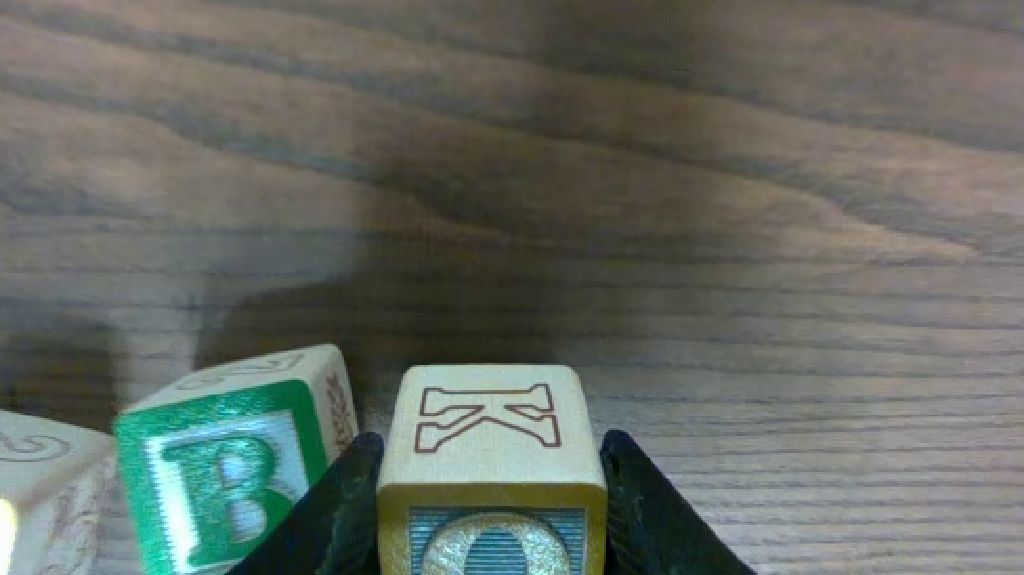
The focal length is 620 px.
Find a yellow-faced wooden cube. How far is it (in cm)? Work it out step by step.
Position in the image: (490, 480)
Edge pixels: (379, 479), (602, 479)
Size in the image = 602 - 379 = 223 px
Real size ≈ 2.8 cm
Distance from the camera = focal length × real size / size in the image = 620 × 2.8 / 223 = 7.8 cm
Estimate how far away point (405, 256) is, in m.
0.124
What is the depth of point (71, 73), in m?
0.119
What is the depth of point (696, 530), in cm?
6.5
